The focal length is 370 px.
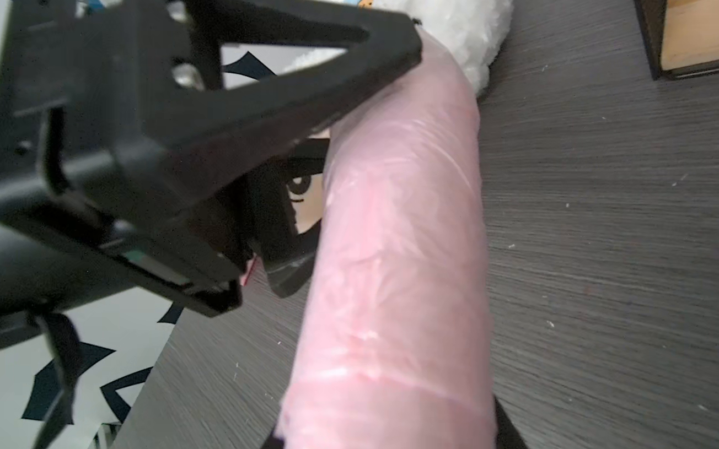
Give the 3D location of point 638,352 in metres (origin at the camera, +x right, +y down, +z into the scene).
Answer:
(0.133, 0.057, 0.168)

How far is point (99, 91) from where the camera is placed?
0.085m

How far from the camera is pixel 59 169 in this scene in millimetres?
84

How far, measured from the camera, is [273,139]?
90 millimetres

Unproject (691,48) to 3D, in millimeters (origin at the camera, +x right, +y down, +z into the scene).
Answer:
(192, -94, 186)

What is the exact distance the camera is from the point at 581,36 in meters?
0.262

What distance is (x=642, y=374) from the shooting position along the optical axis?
16.4 centimetres

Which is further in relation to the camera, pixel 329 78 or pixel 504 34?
pixel 504 34

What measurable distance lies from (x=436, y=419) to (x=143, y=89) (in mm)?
84

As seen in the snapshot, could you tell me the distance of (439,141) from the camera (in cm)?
9.5

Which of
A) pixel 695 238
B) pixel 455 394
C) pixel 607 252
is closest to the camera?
pixel 455 394

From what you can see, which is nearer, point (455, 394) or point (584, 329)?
point (455, 394)

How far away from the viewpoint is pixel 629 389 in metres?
0.166

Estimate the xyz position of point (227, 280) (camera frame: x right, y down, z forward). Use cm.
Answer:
(-4.3, 1.6, 13.0)

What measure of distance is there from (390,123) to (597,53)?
0.241 m

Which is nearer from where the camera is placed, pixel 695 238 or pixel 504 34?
pixel 695 238

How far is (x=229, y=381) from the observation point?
1.390 feet

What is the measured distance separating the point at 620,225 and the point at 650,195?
0.022m

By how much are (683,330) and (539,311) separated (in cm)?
6.7

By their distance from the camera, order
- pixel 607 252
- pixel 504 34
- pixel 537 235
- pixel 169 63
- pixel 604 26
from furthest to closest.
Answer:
pixel 504 34 > pixel 604 26 > pixel 537 235 > pixel 607 252 > pixel 169 63

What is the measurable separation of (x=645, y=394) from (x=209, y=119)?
0.662 ft

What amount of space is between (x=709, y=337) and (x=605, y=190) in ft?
0.281

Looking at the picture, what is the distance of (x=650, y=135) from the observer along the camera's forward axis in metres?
0.198
